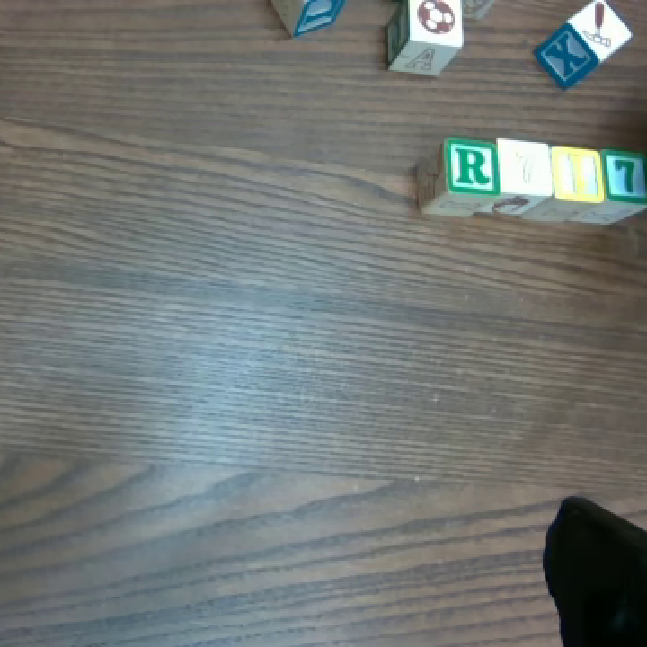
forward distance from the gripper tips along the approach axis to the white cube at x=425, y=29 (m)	0.272
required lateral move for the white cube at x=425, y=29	right
